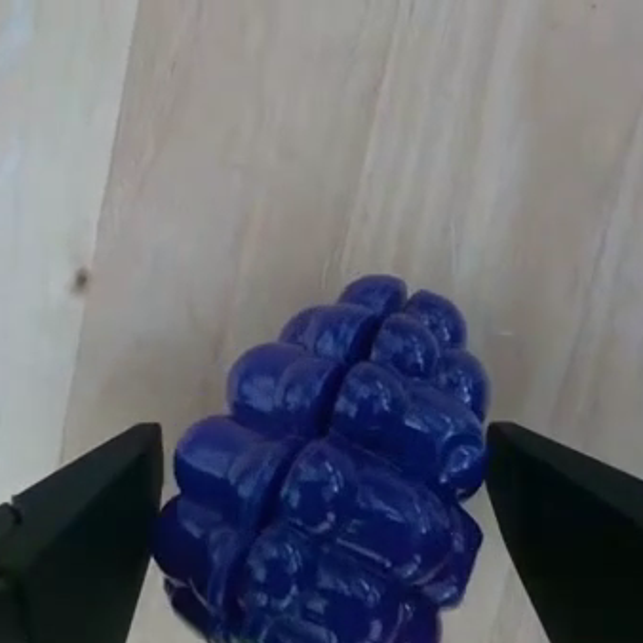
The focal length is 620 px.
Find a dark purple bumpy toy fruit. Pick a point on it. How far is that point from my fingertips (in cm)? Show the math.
Where the fingertips would meet: at (330, 456), depth ~ 11.0 cm
Dark purple bumpy toy fruit: at (326, 493), depth ~ 8.2 cm
Ahead = object depth - fingertip depth = 8.2 - 11.0 = -2.8 cm
Right of the fingertips ~ -0.3 cm
Down from the fingertips ~ 0.0 cm
Distance = sqrt(ahead**2 + right**2 + down**2) = sqrt((-2.8)**2 + (-0.3)**2 + 0.0**2) = 2.8 cm
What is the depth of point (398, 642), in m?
0.08
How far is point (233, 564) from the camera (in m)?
0.08
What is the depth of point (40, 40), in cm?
11.8
